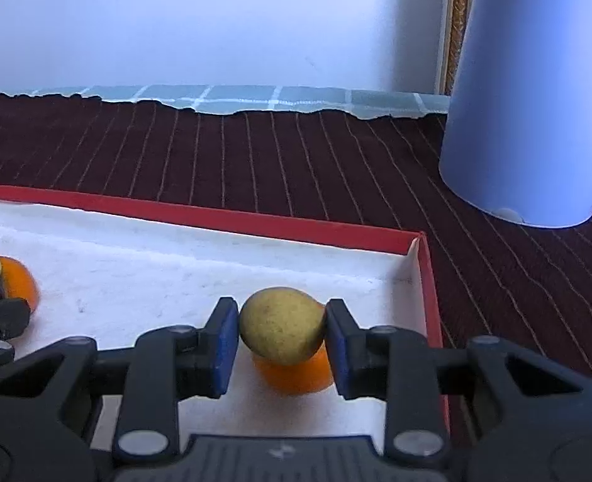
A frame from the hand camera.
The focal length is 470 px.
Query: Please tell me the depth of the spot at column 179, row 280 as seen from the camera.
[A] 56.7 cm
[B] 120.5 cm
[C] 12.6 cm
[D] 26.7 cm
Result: D
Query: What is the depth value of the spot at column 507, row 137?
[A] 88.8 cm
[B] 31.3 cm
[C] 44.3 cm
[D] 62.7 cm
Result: B
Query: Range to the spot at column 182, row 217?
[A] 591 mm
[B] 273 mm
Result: B
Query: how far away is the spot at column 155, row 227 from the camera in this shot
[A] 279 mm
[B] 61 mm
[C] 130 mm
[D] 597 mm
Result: A
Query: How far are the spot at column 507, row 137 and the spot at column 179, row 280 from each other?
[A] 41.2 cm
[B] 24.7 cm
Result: B
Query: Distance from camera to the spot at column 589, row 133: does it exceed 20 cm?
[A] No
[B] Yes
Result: B
